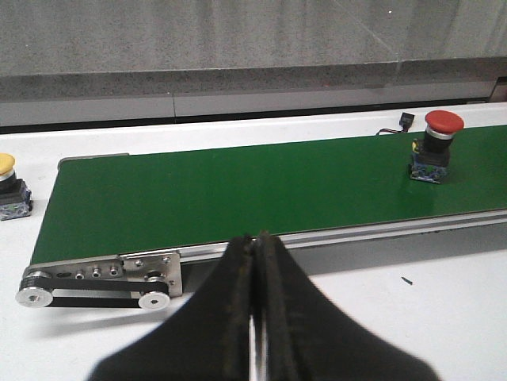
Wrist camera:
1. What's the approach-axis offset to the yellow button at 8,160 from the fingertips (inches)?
12.9 in
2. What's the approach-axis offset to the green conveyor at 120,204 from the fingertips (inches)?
10.7 in
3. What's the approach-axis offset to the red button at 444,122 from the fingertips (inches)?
12.5 in
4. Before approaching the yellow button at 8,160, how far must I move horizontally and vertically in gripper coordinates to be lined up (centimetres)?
Left by 27.2 cm / down by 6.9 cm
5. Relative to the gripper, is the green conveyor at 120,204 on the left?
Yes
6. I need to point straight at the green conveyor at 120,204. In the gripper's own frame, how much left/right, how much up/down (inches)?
Left by 5.2 in / down by 3.9 in
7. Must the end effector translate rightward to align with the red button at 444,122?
Yes
